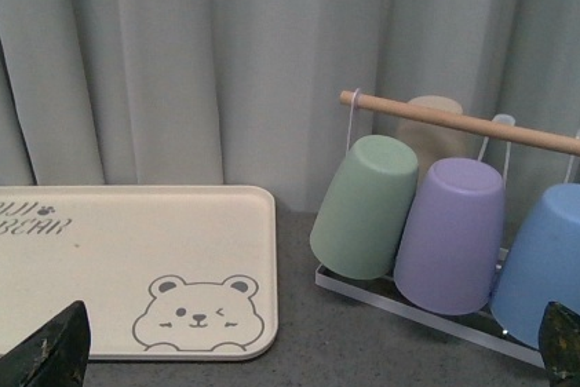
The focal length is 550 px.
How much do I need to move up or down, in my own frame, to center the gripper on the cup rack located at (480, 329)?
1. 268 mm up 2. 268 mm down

2

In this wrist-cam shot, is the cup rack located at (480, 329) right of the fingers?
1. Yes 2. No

1

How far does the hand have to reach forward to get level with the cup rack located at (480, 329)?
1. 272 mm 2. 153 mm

1

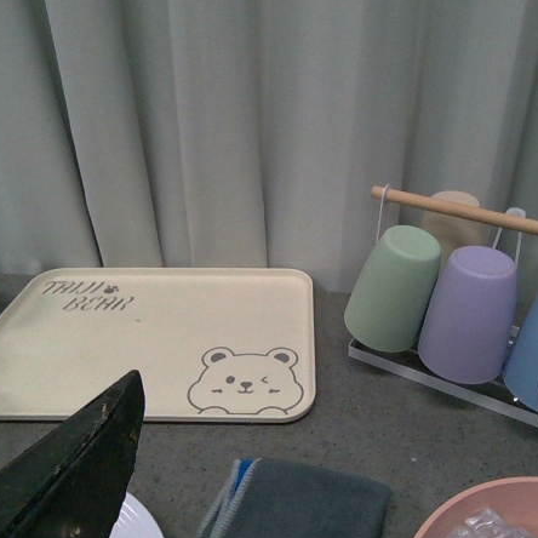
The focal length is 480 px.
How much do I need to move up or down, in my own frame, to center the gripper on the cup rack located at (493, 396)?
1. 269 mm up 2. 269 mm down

2

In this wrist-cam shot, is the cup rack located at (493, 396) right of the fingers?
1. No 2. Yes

2

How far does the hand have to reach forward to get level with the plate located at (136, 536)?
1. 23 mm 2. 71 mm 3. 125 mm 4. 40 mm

3

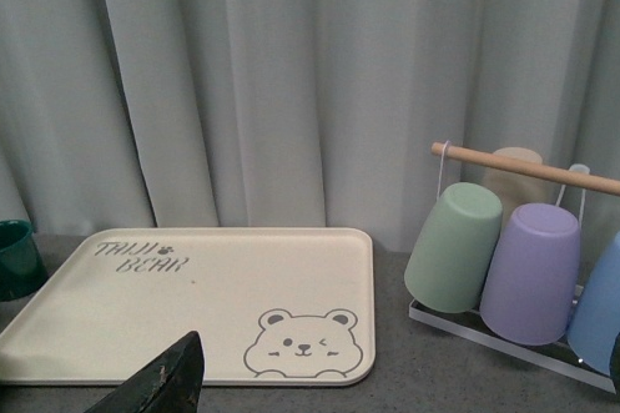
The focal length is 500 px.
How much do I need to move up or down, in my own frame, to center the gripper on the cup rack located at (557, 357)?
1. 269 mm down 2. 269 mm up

1

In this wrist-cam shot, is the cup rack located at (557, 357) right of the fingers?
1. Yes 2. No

1

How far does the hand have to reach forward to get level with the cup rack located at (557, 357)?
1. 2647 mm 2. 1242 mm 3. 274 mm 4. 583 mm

3

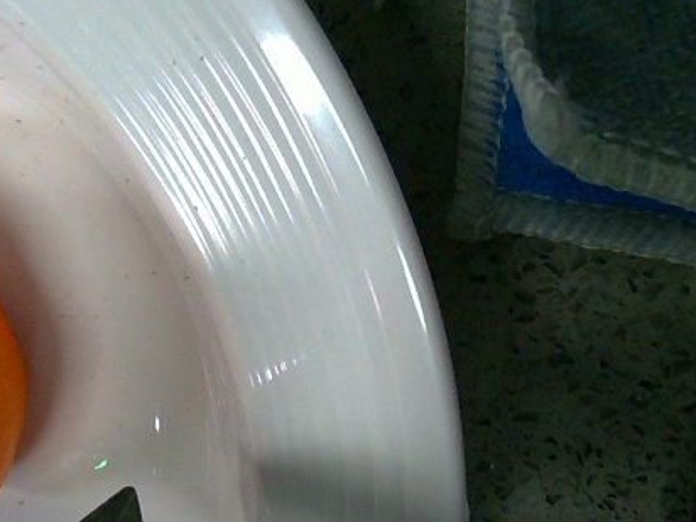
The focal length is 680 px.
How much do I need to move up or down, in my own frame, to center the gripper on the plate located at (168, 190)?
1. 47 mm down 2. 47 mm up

2

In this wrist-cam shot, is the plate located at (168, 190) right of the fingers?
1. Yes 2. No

2

